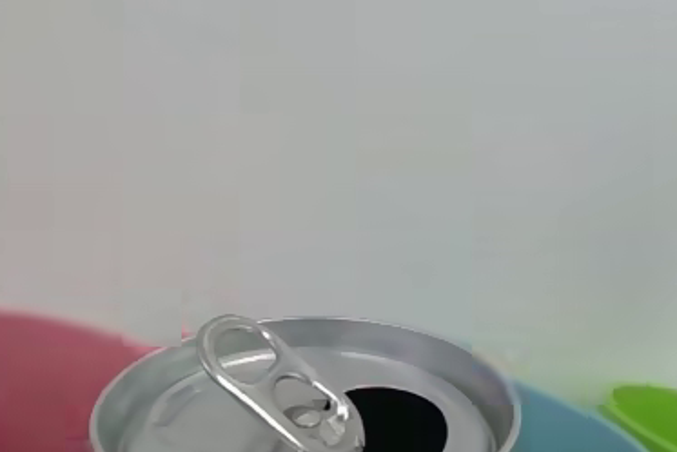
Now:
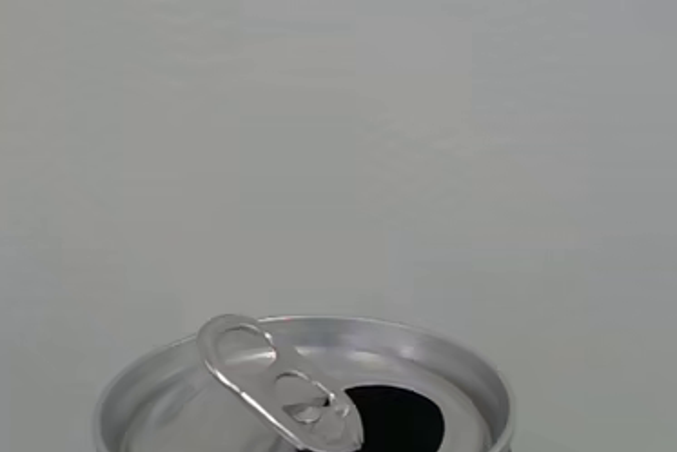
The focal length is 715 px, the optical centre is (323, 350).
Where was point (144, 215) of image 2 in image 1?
[457, 102]
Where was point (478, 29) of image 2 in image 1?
[591, 51]
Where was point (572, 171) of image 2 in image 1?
[619, 117]
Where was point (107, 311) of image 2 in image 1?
[433, 139]
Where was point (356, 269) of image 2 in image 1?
[528, 142]
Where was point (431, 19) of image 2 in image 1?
[575, 44]
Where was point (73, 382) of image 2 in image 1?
[413, 168]
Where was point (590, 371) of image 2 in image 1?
[615, 215]
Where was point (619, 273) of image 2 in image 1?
[633, 169]
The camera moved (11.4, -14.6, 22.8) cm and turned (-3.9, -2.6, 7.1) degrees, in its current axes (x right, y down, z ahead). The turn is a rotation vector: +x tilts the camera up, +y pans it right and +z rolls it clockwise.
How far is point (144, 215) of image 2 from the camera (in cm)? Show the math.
Match in image 1: (457, 102)
Lens distortion: small
With the camera's turn undone = (457, 102) rotated by (3.9, 2.6, -7.1) degrees = (459, 26)
Disparity in x = 459 - 144 = 315 px
Pixels from centre = 459 - 323 = 136 px
Depth = (focal length × move right - pixels from centre × move ahead) / disparity = (715 × 11.4 - 136 × 22.8) / 315 = (8151 - 3100.8) / 315 = 5050.2 / 315 = 16.0 cm
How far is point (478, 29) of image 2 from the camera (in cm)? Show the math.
Match in image 1: (591, 51)
Lens distortion: small
With the camera's turn undone = (591, 51) rotated by (3.9, 2.6, -7.1) degrees = (594, -49)
Disparity in x = 594 - 478 = 116 px
Pixels from centre = 594 - 323 = 271 px
Depth = (focal length × move right - pixels from centre × move ahead) / disparity = (715 × 11.4 - 271 × 22.8) / 116 = (8151 - 6178.8) / 116 = 1972.2 / 116 = 17.0 cm
